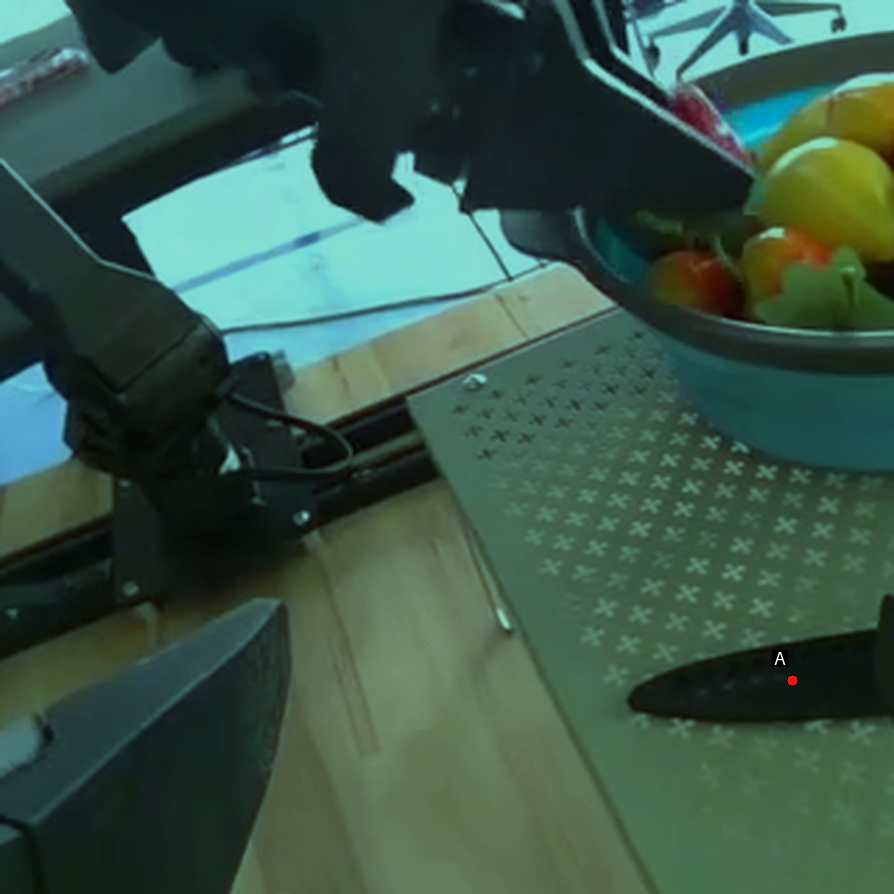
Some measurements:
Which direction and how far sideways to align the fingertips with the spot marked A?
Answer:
right by 63 mm
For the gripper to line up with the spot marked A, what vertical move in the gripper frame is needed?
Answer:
down by 82 mm
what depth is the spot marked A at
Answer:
about 243 mm
